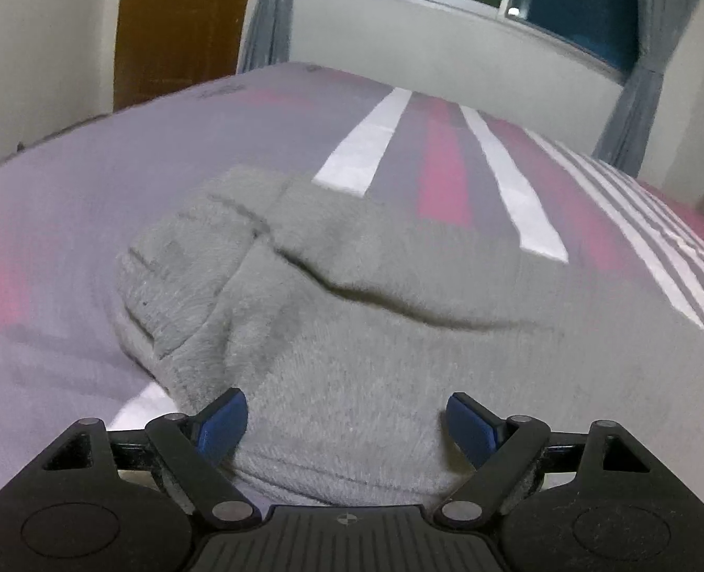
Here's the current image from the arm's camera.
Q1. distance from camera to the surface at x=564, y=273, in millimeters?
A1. 279 mm

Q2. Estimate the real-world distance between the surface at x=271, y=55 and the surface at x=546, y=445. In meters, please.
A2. 1.879 m

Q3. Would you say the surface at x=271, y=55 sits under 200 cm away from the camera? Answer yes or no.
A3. yes

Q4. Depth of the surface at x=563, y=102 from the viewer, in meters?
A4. 1.608 m

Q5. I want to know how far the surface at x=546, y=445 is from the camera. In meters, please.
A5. 0.084 m

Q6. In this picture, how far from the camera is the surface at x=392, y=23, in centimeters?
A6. 154.3 cm

